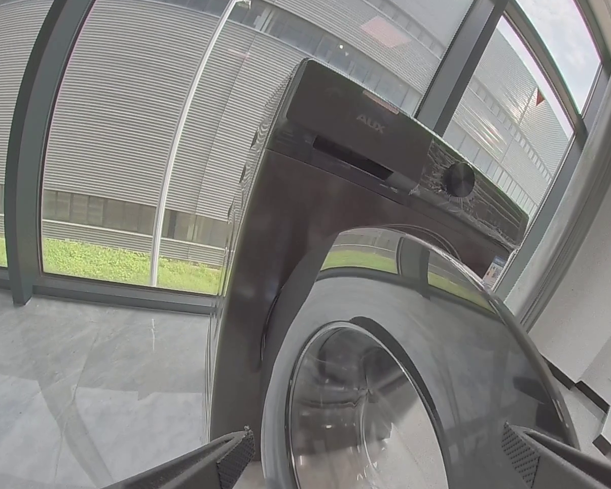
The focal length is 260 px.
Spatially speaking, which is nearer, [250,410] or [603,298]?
[250,410]

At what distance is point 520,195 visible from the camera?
1445 millimetres

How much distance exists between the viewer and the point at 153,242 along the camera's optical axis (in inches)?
40.92

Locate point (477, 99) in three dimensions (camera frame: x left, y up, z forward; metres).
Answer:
(-0.795, 0.772, 1.081)

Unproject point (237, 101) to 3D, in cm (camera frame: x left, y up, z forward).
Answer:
(26.2, 52.1, 94.4)

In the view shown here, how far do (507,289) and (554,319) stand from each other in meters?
0.74

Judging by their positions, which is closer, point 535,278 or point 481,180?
point 481,180

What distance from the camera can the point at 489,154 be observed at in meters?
1.24

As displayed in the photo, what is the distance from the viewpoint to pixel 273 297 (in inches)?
15.58

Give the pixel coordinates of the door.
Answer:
(394,482)

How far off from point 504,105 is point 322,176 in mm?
1474

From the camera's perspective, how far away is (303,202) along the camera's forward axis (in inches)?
14.02

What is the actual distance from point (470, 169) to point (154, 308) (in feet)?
3.91

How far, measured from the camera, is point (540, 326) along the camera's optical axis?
1752 millimetres

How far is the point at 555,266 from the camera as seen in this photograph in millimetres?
1529

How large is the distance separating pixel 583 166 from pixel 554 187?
294mm

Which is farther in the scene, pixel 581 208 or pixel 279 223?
pixel 581 208

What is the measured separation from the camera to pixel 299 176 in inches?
13.45
